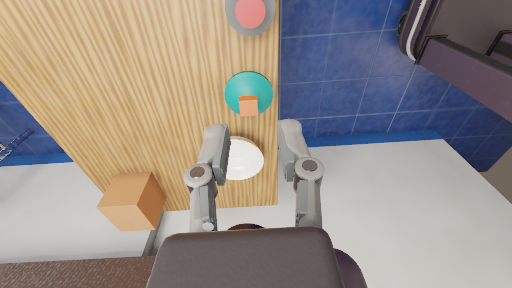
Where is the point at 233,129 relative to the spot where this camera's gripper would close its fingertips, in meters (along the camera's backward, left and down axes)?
(-0.533, 0.068, -0.044)

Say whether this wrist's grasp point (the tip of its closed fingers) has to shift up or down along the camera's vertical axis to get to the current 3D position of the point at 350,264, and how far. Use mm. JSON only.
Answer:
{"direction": "down", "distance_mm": 30}

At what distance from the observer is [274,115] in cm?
62.2

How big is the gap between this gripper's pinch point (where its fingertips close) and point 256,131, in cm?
54.1

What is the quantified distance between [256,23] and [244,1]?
42 mm

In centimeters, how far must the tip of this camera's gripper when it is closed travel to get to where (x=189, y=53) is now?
46.3

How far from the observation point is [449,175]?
4.663 feet

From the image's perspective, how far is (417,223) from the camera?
1193mm

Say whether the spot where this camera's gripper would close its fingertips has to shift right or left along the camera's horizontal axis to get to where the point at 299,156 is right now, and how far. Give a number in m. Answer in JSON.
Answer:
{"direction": "right", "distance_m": 0.022}

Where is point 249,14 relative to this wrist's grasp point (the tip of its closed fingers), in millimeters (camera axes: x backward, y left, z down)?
(-282, 11, -244)

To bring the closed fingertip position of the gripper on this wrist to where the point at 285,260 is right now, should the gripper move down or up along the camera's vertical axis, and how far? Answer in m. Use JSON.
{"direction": "down", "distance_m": 0.019}

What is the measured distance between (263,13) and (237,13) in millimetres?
49

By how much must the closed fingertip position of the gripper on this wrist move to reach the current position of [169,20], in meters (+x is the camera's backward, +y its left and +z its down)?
(-0.335, 0.183, -0.263)

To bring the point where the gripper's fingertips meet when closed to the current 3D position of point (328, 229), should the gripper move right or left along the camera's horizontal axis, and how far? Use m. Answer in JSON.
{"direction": "right", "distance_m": 0.409}

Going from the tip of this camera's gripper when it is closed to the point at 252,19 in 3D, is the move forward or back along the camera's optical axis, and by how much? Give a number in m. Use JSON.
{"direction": "forward", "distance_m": 0.287}

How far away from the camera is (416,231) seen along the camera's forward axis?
116.1cm

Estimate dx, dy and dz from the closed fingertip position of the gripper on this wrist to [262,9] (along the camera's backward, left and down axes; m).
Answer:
(-0.277, -0.013, -0.250)

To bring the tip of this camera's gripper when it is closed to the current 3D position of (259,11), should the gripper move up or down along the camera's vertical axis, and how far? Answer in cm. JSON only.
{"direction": "up", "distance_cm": 24.8}

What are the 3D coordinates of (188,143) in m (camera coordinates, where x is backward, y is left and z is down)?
(-0.686, 0.217, -0.002)

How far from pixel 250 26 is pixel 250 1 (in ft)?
0.134
